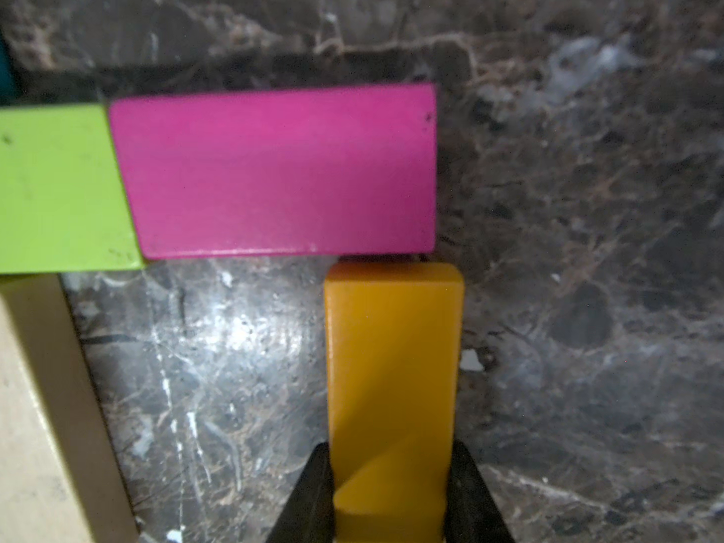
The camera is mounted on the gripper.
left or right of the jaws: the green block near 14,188 left
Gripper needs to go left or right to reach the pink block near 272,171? left
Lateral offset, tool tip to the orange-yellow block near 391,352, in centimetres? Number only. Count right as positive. 0.1
